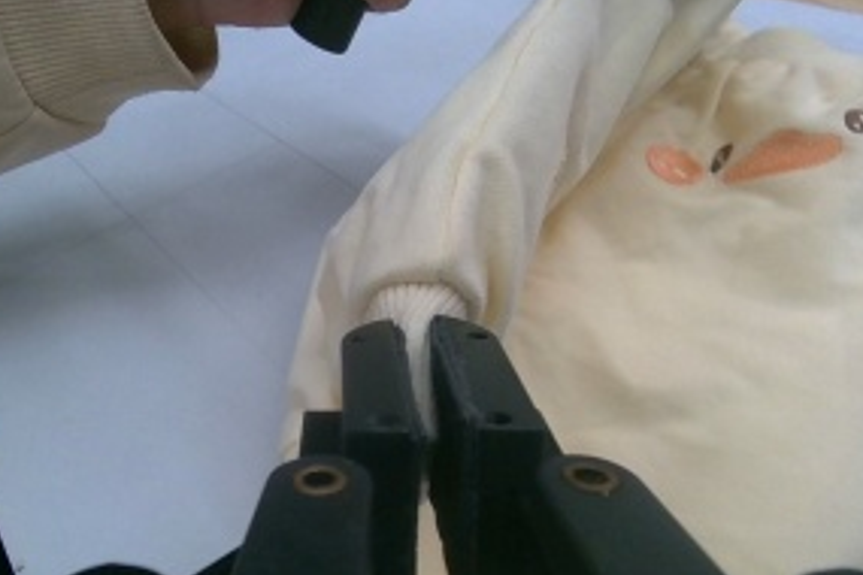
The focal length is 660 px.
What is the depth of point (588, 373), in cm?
20.8
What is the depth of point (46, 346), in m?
0.277
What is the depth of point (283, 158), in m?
0.354
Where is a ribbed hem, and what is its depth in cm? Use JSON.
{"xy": [89, 49], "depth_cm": 22.5}
